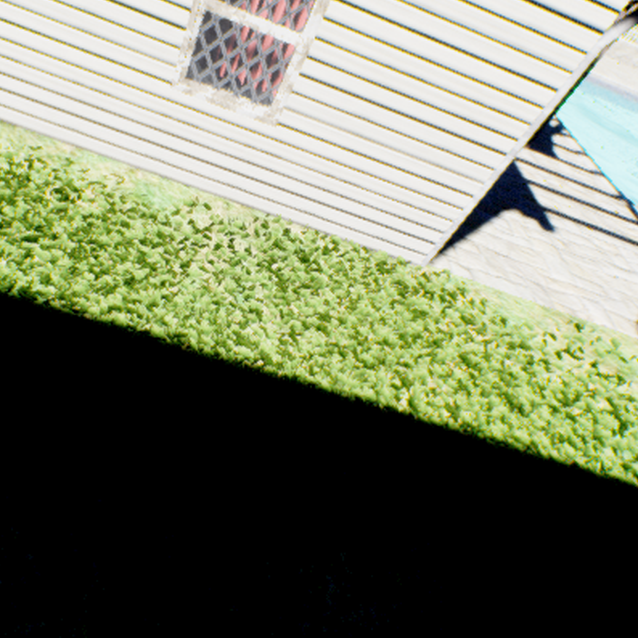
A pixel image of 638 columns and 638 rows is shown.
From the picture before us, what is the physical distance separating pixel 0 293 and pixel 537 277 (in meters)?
6.13

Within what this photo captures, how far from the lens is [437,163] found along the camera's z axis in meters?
4.98

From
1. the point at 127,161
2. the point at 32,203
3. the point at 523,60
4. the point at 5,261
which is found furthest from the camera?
the point at 127,161

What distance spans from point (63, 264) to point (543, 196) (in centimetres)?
787

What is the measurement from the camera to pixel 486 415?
4.71 m

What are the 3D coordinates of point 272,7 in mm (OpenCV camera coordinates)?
(-398, -2705, 4132)

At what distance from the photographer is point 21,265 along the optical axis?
3.52 m

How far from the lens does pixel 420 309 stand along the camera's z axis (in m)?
5.45

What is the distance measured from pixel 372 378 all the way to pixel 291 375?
70 centimetres

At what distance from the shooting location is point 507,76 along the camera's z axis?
4.38 metres

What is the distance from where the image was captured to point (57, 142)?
15.2 ft

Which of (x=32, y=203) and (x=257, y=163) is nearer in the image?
(x=32, y=203)

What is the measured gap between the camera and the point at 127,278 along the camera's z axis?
3.87 meters

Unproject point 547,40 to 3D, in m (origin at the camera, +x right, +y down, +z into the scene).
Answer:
(1.81, -2.25, 4.18)

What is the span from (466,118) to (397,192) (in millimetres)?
934

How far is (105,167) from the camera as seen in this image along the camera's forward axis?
15.4ft

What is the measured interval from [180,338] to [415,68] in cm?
297

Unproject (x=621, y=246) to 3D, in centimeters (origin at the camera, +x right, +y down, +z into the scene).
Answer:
(464, -121, 880)

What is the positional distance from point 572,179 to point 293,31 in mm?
7812

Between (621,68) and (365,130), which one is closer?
(365,130)

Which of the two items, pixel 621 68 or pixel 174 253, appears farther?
pixel 621 68

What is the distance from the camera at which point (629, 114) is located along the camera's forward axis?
20.4m

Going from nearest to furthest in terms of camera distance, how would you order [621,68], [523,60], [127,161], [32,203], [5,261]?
[5,261]
[32,203]
[523,60]
[127,161]
[621,68]
